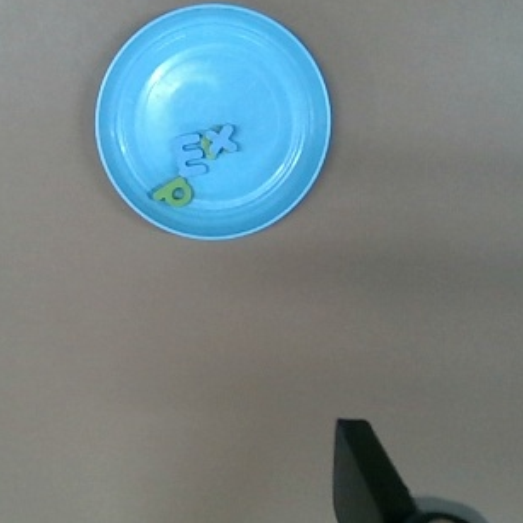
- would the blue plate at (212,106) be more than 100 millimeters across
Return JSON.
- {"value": true}
